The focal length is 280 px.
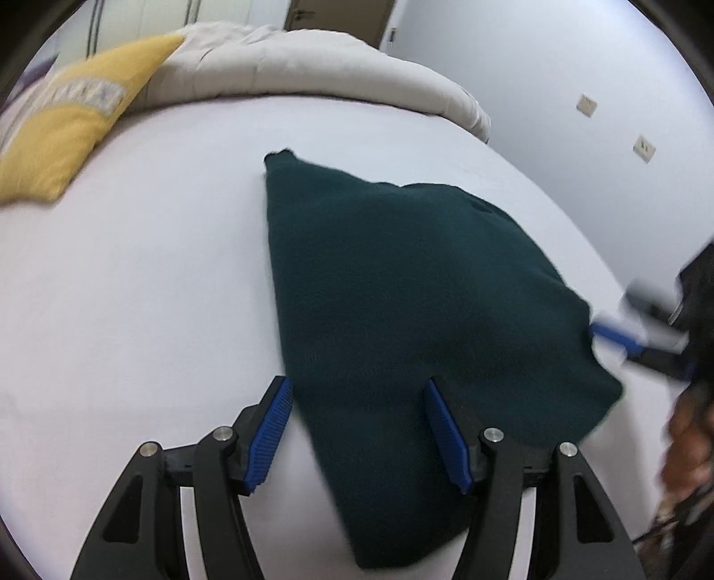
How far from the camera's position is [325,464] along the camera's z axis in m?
0.129

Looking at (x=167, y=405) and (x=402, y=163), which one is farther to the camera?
(x=402, y=163)

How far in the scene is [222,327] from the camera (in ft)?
0.547

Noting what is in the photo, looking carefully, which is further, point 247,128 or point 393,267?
point 247,128

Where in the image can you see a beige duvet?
[313, 72]

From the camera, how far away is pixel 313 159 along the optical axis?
0.319 metres

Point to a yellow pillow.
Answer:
[67, 130]

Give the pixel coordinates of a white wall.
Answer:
(580, 89)

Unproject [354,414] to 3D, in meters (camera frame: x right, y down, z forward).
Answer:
(-0.002, 0.057, 0.140)

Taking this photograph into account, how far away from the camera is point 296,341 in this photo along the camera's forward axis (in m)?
0.162

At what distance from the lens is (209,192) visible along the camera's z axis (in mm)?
240

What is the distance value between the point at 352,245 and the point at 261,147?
26.1 cm

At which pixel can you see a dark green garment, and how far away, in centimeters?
(415, 312), 16.2 centimeters

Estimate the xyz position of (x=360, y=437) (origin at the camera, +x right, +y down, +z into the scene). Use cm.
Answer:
(0.1, 6.9, 13.4)

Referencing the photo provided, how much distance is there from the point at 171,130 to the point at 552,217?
0.721m

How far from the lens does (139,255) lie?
177 mm

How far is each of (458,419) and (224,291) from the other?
0.172 meters

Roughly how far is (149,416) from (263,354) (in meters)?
0.087

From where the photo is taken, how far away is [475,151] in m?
0.490

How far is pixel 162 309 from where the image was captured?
160 millimetres

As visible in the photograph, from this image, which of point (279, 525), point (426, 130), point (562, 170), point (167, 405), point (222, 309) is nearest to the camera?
point (279, 525)

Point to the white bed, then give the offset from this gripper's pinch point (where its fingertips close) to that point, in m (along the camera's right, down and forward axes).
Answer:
[134, 290], offset (-0.173, -0.048, 0.029)
